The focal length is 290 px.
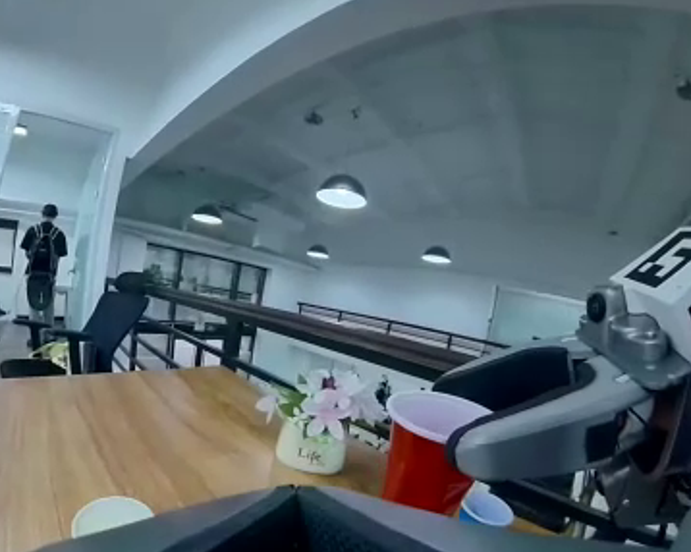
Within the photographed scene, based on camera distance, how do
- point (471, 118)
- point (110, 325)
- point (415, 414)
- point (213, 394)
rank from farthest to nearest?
point (471, 118) > point (110, 325) > point (213, 394) > point (415, 414)

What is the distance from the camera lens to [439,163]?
4.259m

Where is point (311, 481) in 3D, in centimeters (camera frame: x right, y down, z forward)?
(-4.4, 32.5, 38.6)

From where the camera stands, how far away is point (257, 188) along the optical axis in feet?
18.489

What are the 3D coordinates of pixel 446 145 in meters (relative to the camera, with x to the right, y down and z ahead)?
(1.336, -1.725, 3.845)

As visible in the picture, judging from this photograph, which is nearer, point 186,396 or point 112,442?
point 112,442

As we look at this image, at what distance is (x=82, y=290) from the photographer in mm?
2161

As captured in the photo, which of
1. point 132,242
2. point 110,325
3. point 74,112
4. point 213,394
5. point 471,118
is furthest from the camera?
point 132,242

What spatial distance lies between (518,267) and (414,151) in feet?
9.111

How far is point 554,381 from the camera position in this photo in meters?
0.174

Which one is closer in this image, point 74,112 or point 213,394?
point 213,394

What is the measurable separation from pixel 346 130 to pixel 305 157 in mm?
948

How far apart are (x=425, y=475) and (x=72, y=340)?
159.5cm

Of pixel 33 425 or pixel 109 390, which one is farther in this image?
pixel 109 390

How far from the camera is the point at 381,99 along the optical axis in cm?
321.2

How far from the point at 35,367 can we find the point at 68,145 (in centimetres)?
248.7

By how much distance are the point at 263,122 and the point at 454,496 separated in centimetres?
435.5

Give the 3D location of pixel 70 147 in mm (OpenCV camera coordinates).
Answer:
(-2681, -1528, 2202)

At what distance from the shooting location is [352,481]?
1.350 feet

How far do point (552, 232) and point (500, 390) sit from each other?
5643 millimetres

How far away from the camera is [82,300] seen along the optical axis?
6.973ft

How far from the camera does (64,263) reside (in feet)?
8.075

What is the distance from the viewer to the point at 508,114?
3.036 metres
